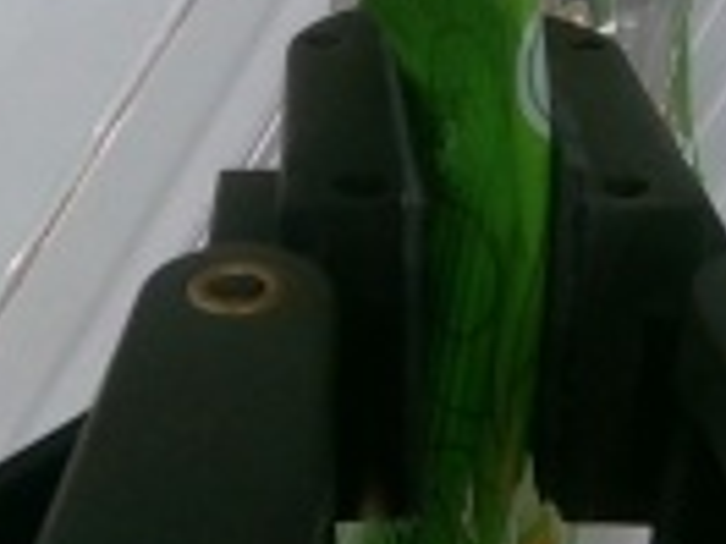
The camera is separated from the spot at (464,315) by 9.3 centimetres.
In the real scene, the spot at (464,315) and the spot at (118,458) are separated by 3.6 centimetres, point to point.
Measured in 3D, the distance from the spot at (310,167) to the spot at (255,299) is 1.3 centimetres.
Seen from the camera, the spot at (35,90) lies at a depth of 26.7 centimetres.
